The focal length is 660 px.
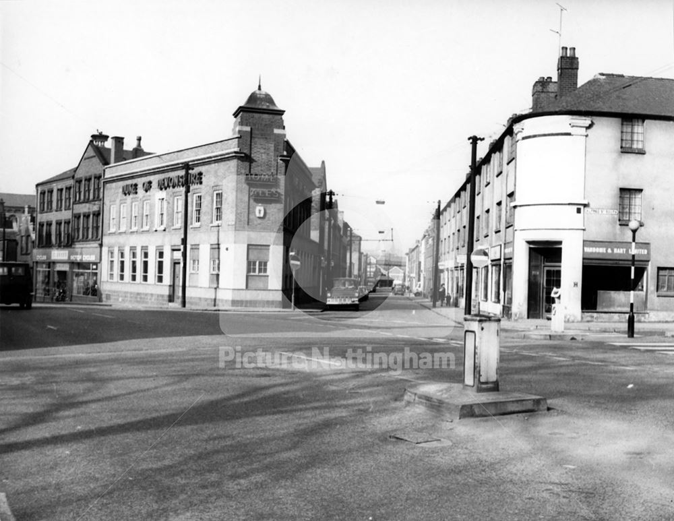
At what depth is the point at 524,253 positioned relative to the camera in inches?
1169

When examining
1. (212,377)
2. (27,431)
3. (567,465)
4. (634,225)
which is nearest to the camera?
(567,465)

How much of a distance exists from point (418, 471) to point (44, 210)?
218 ft

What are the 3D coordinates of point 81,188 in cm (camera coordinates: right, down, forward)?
(-2232, -631, 5772)

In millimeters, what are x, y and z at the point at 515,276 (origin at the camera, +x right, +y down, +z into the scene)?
(8083, 703, 29906)

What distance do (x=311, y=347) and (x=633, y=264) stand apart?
1427 centimetres

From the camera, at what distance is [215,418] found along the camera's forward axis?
8188 millimetres

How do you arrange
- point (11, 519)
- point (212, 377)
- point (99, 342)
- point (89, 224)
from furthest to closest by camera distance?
1. point (89, 224)
2. point (99, 342)
3. point (212, 377)
4. point (11, 519)

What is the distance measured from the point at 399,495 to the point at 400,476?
52 centimetres

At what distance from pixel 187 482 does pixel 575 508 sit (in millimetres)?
3149

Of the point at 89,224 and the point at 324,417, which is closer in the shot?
the point at 324,417

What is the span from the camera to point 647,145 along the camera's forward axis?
94.1 feet

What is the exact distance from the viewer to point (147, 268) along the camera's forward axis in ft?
152

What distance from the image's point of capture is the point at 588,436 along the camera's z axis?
7.40 m

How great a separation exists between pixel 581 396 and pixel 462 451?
401 cm

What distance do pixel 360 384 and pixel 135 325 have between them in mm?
13389

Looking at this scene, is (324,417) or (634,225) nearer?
(324,417)

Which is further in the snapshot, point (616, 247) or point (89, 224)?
point (89, 224)

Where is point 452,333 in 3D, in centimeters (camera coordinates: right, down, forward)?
(401, 252, 2288)

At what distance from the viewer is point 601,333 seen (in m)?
24.2

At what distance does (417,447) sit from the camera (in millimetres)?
6852

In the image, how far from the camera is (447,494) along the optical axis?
5348mm

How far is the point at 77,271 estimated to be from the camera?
5819cm
